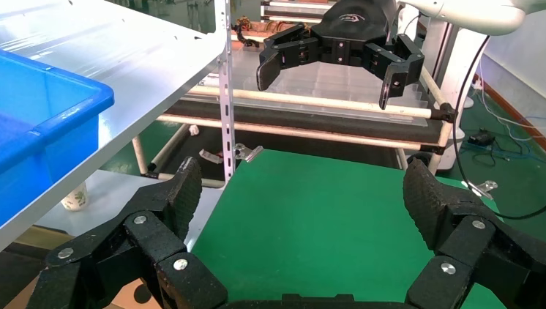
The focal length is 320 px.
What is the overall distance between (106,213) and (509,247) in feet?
3.030

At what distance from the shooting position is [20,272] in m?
0.645

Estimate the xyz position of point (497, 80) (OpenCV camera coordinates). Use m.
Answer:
(2.617, -0.868, 3.568)

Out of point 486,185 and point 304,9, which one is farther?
point 304,9

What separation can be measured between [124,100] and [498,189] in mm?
2684

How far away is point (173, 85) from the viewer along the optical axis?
0.485 metres

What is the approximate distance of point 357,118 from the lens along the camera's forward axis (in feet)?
3.593

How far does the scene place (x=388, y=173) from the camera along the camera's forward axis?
807 millimetres

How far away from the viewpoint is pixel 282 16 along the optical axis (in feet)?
10.225

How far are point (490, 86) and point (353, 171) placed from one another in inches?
151.44

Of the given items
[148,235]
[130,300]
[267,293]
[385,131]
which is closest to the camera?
[148,235]

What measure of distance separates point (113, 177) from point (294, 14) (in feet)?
8.636

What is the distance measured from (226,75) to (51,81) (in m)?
0.378

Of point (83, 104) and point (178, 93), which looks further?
point (178, 93)

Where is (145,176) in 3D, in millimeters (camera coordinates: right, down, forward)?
(-562, 95, 1428)

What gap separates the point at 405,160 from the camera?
1480 mm

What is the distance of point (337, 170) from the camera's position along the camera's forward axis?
2.669ft

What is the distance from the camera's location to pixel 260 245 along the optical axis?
60.7cm

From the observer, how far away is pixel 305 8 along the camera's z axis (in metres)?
3.029

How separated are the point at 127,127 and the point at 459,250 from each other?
364 mm

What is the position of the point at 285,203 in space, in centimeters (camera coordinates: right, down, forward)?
(2.9, 10.8, 70.8)

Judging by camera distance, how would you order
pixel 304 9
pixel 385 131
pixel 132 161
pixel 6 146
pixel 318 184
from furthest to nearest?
pixel 304 9 → pixel 132 161 → pixel 385 131 → pixel 318 184 → pixel 6 146

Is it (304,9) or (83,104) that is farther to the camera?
(304,9)
